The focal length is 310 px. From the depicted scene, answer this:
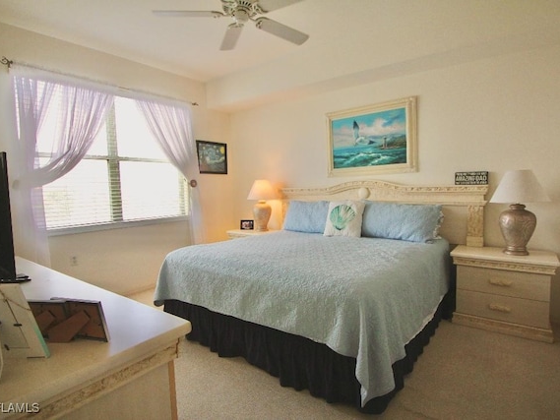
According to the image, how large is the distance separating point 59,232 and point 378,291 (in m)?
3.10

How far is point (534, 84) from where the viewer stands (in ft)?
8.54

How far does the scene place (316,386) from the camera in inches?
70.9

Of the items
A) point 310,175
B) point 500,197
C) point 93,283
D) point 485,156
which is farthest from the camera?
point 310,175

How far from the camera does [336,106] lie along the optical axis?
3765 millimetres

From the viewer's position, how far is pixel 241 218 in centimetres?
485

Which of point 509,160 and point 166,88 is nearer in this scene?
point 509,160

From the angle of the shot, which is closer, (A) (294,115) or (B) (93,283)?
(B) (93,283)

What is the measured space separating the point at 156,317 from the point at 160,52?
10.8 feet

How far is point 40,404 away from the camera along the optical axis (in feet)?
2.25

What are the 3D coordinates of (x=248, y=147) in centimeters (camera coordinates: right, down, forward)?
(-47, -94, 467)

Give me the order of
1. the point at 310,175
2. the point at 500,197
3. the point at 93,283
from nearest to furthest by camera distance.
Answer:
the point at 500,197 < the point at 93,283 < the point at 310,175

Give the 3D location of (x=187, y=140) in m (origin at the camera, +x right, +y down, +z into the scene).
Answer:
(-1.23, -0.93, 4.18)

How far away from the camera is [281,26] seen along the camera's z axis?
85.9 inches

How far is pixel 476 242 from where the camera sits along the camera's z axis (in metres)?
2.88

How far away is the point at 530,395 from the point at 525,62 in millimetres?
2586

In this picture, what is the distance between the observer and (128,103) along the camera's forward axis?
368cm

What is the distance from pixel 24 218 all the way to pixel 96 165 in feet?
2.81

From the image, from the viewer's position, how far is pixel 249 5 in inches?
81.0

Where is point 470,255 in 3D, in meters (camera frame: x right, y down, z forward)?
(1.57, 0.37, 2.53)

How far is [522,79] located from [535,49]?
24 centimetres

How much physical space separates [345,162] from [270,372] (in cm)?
251
